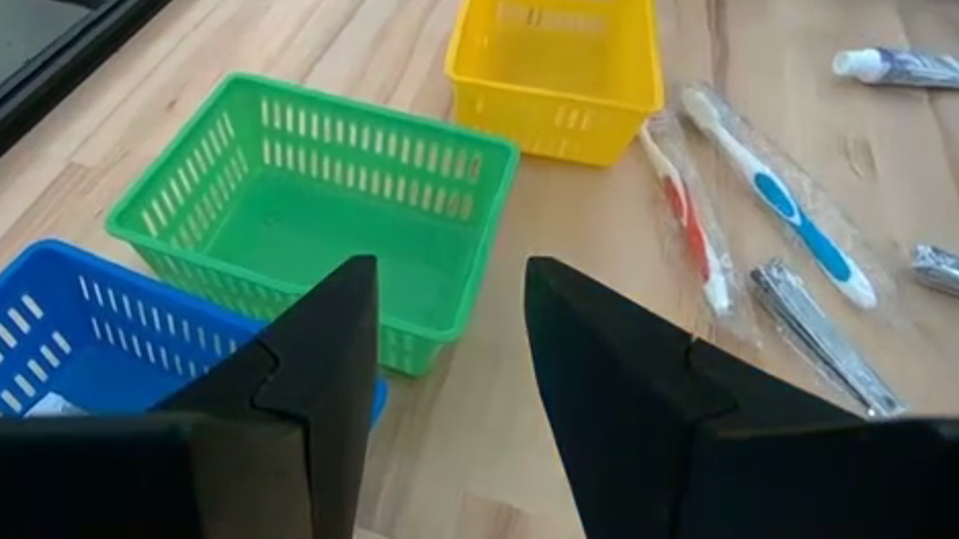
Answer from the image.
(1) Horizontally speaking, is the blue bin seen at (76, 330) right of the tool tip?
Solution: No.
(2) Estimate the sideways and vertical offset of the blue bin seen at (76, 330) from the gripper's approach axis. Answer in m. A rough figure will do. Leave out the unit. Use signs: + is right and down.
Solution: (-0.14, 0.10)
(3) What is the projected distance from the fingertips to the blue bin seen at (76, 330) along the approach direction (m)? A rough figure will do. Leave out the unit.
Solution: 0.14
